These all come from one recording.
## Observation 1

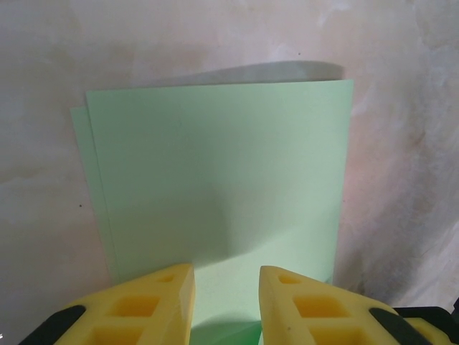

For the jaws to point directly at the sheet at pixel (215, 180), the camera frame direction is up.
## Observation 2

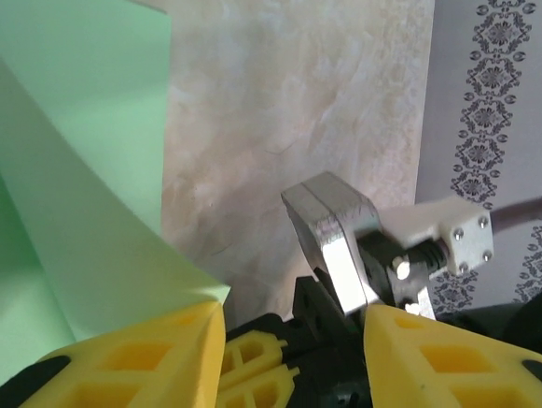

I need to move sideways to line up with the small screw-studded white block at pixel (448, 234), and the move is five centimetres to the right.
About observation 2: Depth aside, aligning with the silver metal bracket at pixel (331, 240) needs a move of one centimetre to the right and one centimetre up.
